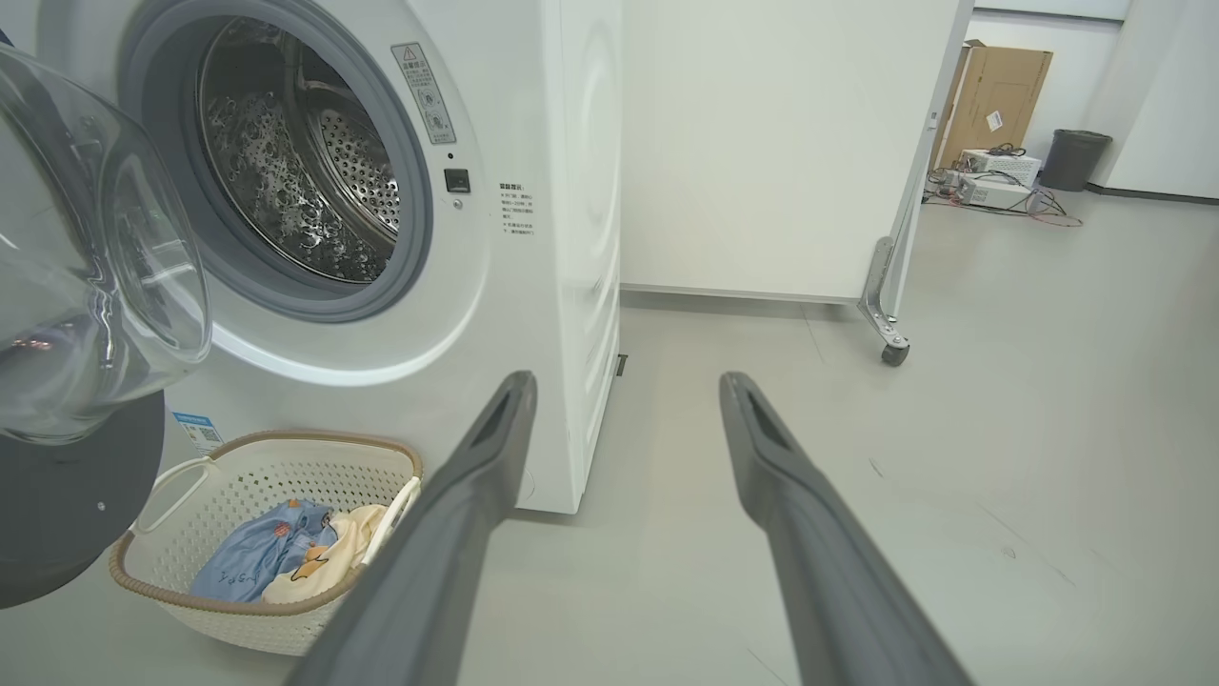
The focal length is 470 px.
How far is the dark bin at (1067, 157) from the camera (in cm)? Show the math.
Actual size ≈ 22.9 cm
Edge pixels: (1050, 152), (1095, 167)
Size in pixels = √((1095 - 1050)² + (167 - 152)²) = 47 px
Distance = focal length · actual size / size in pixels = 470 · 22.9 / 47 = 229.0 cm
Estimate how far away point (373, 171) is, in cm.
71.1
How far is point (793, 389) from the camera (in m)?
0.93
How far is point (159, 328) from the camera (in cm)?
33.8
